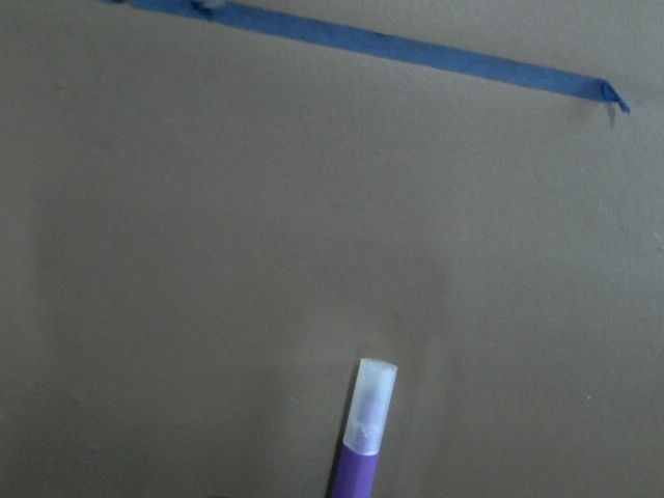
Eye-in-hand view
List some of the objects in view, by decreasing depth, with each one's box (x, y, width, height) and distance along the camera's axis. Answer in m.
- blue tape strip: [131, 0, 499, 113]; 0.196 m
- purple marker: [331, 358, 66, 140]; 0.192 m

